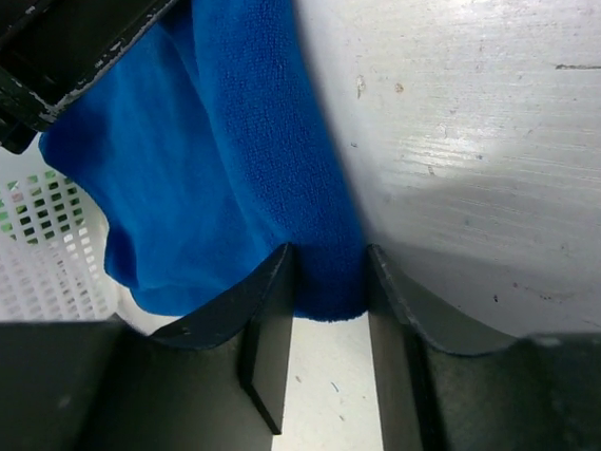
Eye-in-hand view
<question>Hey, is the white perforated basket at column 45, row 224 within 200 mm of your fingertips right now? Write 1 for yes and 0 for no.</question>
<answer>0</answer>
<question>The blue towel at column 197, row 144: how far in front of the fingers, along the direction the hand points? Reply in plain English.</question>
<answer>The blue towel: 61 mm.</answer>
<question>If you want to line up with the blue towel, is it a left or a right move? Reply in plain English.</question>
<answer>For the blue towel, it's left.</answer>
